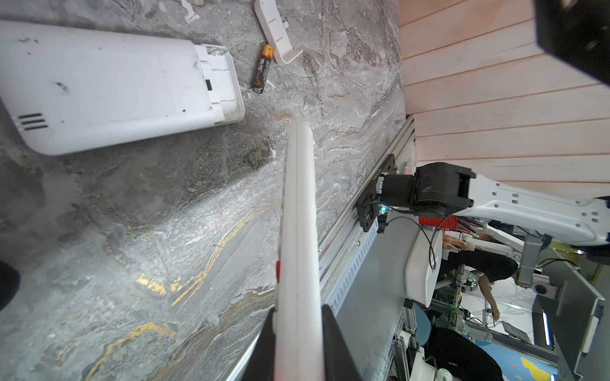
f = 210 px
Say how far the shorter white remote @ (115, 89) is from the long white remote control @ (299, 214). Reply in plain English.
It comes to 4.7 inches.
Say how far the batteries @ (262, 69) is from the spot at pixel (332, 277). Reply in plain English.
It comes to 11.3 inches.
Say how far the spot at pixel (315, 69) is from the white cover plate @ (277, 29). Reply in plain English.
It comes to 2.8 inches.
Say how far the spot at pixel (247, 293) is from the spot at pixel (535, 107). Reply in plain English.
It comes to 28.5 inches.
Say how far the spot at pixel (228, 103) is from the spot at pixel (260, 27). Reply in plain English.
It comes to 3.5 inches.
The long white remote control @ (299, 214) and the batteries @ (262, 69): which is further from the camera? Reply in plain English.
The batteries, I'd say.
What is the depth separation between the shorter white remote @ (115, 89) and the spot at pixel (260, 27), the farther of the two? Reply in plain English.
Approximately 3.5 inches.
